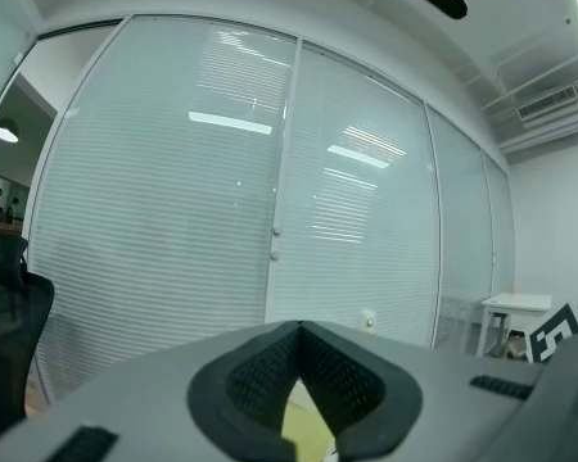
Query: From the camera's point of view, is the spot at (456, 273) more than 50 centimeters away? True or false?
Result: true
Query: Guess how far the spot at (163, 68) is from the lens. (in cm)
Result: 62.9
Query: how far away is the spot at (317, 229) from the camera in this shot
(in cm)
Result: 78.6
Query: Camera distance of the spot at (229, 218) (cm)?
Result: 69.2
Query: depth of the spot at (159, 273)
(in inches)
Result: 23.5
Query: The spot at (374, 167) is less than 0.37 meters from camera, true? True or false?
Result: false
